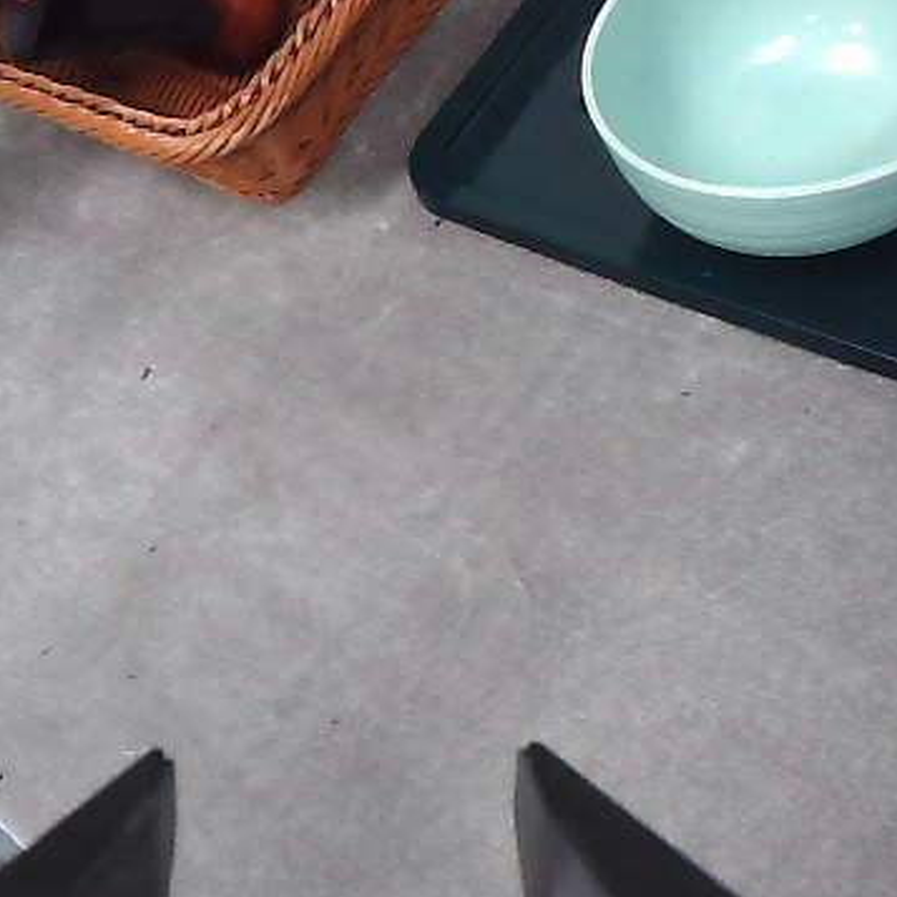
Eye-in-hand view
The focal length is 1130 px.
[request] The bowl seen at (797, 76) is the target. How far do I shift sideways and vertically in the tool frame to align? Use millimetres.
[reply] Move the gripper 148 mm right and 71 mm up.
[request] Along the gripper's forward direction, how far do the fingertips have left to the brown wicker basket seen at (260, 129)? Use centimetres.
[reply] The brown wicker basket seen at (260, 129): 29.7 cm.
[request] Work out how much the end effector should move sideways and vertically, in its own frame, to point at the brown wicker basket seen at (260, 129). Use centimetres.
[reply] Shift 2.7 cm left and 5.5 cm up.
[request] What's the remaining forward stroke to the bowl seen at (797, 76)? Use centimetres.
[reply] The bowl seen at (797, 76) is 28.9 cm ahead.
